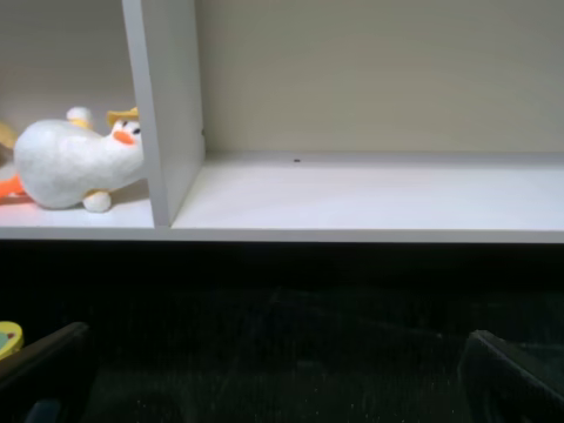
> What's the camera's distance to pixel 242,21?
about 411 millimeters
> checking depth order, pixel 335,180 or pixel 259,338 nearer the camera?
pixel 259,338
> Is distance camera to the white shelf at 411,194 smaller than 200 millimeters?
no
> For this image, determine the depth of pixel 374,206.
about 359 millimeters
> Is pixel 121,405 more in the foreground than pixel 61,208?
yes
